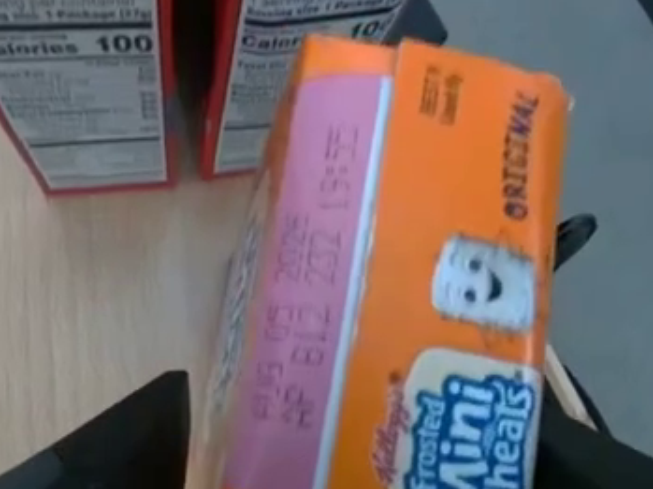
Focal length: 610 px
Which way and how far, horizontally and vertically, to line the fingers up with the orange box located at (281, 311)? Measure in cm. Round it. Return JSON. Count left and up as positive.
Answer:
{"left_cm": 1, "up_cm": 3}
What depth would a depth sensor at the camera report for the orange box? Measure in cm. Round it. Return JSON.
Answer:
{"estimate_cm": 7}
